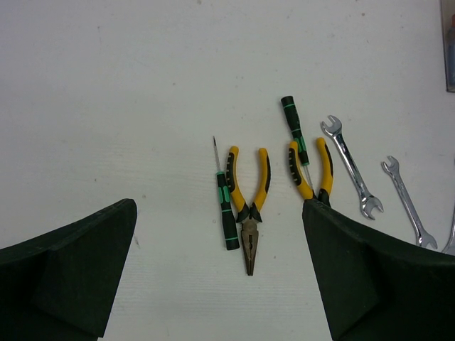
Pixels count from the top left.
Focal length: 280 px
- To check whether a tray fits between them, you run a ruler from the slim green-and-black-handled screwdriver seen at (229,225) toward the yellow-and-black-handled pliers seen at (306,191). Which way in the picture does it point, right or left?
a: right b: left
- a
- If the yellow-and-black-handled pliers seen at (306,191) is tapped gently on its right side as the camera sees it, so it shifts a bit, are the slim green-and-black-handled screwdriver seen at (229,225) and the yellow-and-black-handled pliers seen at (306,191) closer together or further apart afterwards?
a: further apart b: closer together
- b
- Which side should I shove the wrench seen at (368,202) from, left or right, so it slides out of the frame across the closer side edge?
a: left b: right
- a
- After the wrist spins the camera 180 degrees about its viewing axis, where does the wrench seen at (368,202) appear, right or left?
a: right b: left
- b
